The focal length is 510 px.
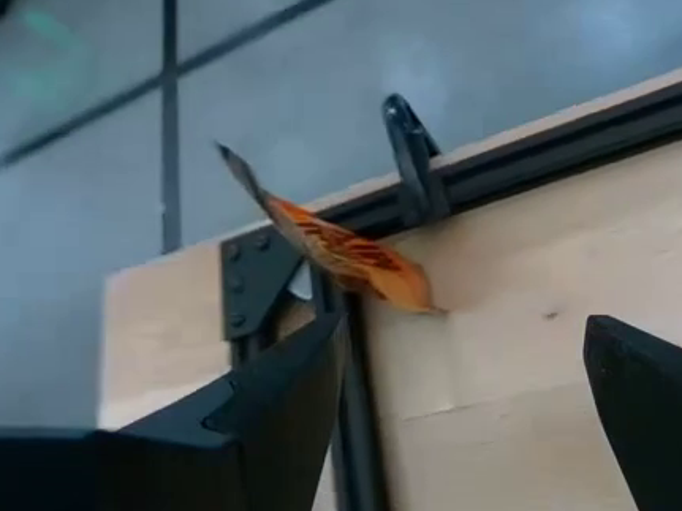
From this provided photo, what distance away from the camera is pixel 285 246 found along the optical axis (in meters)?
0.297

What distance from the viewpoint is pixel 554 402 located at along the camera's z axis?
0.227 metres

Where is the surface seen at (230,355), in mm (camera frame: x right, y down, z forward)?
(-61, 56, 297)

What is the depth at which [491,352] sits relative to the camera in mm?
247

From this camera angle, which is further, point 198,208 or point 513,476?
point 198,208

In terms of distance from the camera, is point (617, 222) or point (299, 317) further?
point (299, 317)

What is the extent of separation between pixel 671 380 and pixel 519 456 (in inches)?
7.01

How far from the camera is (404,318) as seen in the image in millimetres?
274

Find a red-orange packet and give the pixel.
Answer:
(344,252)

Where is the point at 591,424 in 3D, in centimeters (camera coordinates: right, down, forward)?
(11.2, 7.6, 21.7)

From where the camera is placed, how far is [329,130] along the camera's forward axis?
54.89 inches

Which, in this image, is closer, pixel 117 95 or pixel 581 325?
pixel 581 325

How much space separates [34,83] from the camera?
221.9 centimetres

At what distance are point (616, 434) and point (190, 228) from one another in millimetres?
1535

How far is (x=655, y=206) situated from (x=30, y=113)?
7.925 feet

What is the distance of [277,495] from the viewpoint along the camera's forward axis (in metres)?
0.074

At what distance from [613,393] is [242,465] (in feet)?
0.214

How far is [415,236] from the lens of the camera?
0.933ft
